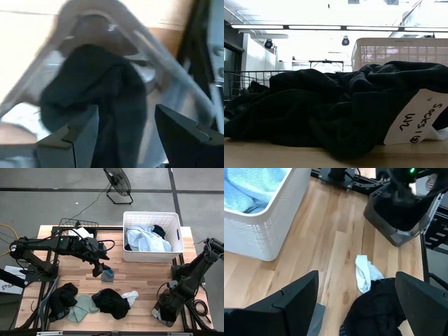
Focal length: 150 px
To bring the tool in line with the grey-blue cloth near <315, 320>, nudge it left.
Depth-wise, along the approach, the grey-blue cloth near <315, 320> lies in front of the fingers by 7.4 inches.
